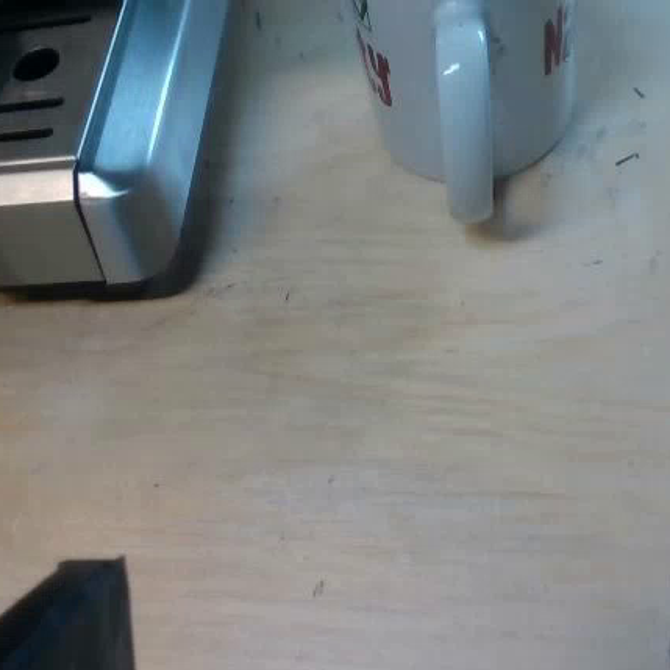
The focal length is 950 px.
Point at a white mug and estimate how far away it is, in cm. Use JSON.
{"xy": [470, 77], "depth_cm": 30.2}
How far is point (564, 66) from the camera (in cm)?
35.5
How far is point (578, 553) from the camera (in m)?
0.289
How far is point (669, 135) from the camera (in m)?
0.374
